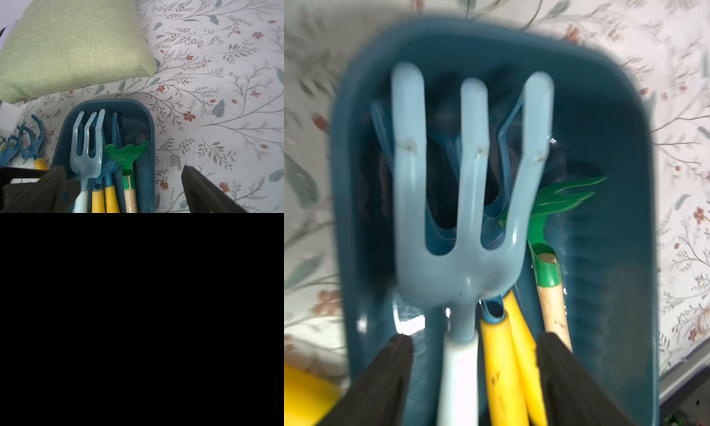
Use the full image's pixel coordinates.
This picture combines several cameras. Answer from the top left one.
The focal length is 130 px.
TCP line-up move for the pillow at [71, 45] ... left: 100 millimetres, up: 70 millimetres
the pillow at [71, 45] forward offset from the jaw tips along the gripper's axis ... 194 millimetres
